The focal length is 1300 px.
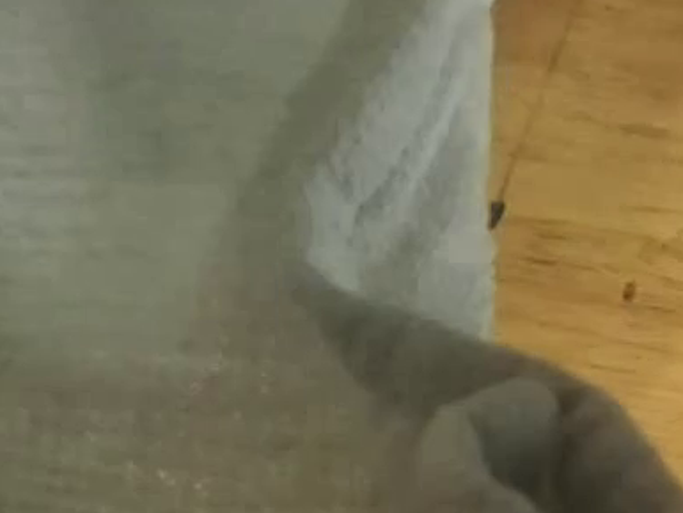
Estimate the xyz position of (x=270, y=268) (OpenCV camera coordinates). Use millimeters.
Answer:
(-13, 2, 235)

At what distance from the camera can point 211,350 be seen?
24.1cm

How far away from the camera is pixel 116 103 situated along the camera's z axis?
0.226 m

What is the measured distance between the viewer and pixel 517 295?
0.917 ft

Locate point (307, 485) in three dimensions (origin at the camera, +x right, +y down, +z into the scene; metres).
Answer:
(-0.006, 0.043, 0.240)

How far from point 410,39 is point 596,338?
0.097 m

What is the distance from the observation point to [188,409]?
0.796ft

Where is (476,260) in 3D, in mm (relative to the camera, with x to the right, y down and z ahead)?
(25, 1, 250)

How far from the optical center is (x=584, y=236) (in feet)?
0.911

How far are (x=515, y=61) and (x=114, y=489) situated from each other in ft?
0.365

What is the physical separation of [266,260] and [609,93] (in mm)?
78

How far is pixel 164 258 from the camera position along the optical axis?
0.778ft

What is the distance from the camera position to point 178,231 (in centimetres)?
23.6

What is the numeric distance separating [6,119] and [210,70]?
0.118 ft

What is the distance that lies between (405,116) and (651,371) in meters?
0.105

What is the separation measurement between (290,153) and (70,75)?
0.132 feet

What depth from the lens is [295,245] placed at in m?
0.233

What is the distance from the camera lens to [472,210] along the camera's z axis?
246 mm
